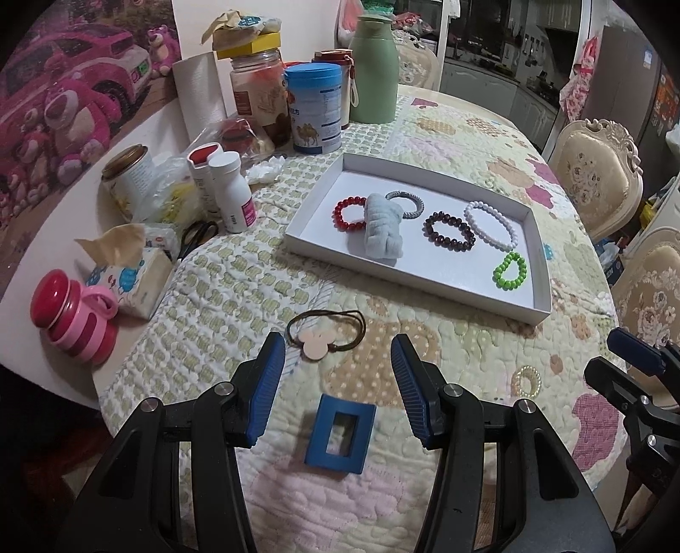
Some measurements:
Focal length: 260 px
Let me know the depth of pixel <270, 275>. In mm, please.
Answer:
308
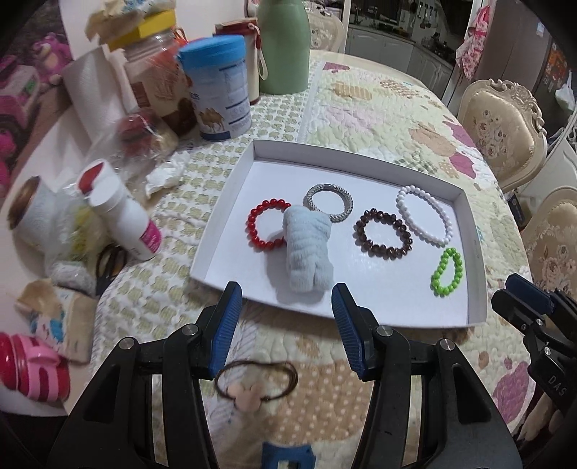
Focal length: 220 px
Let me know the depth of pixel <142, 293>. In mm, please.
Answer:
206
